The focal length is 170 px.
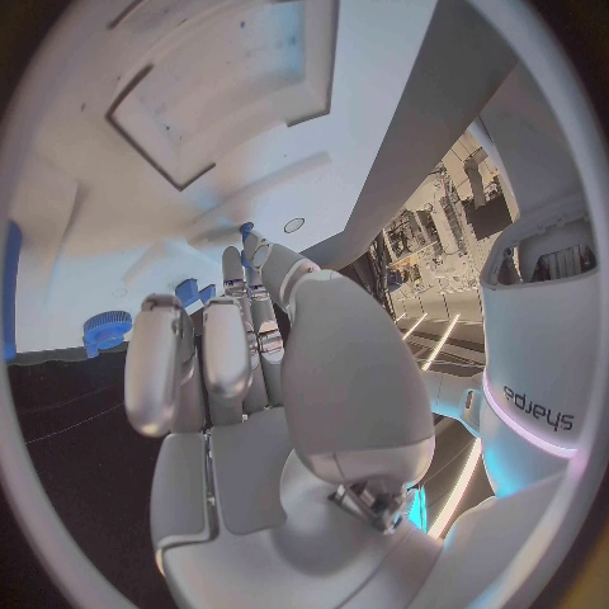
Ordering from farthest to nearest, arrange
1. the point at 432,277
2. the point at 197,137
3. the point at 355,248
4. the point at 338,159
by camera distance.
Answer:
1. the point at 432,277
2. the point at 355,248
3. the point at 338,159
4. the point at 197,137

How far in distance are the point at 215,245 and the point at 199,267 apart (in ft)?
0.10

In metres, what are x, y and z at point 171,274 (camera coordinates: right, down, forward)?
(-0.112, -0.021, 0.126)

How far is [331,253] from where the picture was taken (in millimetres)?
380

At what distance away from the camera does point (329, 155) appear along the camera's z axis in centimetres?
10.1

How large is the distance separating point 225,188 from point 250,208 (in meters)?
0.03

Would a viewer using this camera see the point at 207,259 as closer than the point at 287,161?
No

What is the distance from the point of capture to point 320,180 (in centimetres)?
12.3

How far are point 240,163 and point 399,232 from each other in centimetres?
362.7

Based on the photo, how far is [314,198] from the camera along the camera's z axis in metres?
0.14

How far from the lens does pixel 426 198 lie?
1.83 meters

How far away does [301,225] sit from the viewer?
0.17 m

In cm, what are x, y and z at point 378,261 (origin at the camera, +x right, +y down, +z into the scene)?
(32.0, -13.7, 64.1)

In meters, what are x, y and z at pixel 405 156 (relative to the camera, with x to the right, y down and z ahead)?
(0.113, -0.126, 0.137)

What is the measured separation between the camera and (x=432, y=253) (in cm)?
261.7

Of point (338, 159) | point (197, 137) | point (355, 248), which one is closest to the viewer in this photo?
point (197, 137)

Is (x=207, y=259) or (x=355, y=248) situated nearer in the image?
(x=207, y=259)

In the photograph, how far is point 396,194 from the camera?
22.4cm

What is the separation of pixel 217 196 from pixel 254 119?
52 mm

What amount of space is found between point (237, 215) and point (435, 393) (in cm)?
52.8

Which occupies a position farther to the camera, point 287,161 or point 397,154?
point 397,154

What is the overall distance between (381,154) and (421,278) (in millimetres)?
3773

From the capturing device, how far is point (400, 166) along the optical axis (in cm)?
15.3
